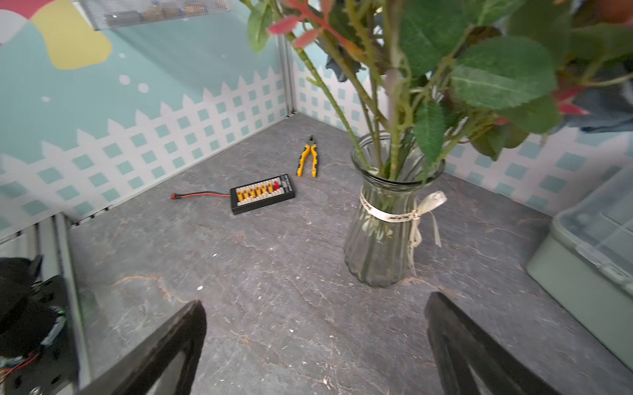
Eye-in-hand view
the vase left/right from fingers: 8.9 centimetres to the right.
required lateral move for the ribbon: Right.
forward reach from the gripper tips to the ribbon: 16.8 centimetres.
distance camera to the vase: 30.7 centimetres.
